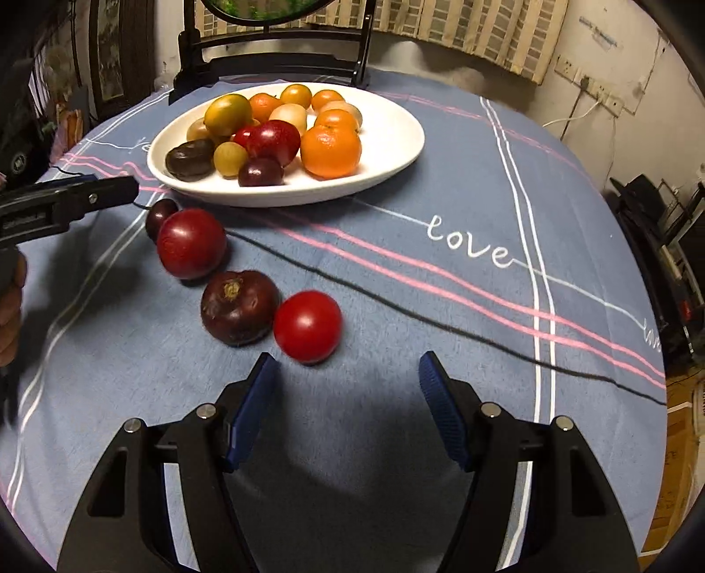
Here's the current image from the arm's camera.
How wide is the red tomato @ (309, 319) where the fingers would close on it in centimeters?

3.0

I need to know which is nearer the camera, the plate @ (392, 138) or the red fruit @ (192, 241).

red fruit

